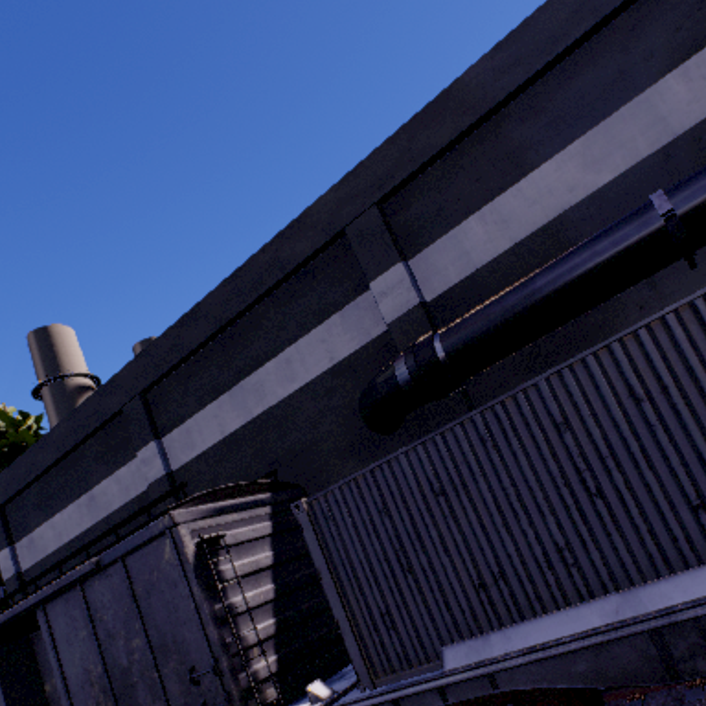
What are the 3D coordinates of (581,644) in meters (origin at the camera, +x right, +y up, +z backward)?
(2.36, -3.00, -5.55)

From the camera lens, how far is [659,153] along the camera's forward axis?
10214 millimetres

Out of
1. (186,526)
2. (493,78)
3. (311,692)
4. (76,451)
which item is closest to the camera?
(311,692)

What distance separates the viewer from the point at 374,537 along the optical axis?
7309 millimetres

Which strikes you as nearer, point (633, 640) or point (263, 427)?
point (633, 640)

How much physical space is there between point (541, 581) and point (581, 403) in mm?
2014

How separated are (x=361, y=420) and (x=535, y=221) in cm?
551

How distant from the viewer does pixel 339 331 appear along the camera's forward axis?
13778 mm

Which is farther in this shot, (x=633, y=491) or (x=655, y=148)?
(x=655, y=148)

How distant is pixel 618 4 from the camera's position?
10.6 metres

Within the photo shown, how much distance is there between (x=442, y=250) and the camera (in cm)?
1244

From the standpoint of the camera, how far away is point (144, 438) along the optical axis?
17174 mm

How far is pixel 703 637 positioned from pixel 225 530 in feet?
23.0

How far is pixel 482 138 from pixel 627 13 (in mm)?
3072

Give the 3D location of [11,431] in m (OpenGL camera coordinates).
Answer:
(-15.31, -3.72, -27.55)

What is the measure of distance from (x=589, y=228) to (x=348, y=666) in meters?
8.95

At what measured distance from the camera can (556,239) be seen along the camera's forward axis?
1109cm

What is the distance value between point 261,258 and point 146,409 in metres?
5.87

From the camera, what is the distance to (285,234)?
47.7ft

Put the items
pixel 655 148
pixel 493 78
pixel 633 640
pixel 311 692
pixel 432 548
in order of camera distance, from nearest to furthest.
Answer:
1. pixel 633 640
2. pixel 432 548
3. pixel 311 692
4. pixel 655 148
5. pixel 493 78

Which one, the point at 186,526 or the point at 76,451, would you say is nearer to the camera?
the point at 186,526

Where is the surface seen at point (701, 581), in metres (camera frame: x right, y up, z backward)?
(3.29, -2.16, -5.09)

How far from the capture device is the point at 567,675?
572cm
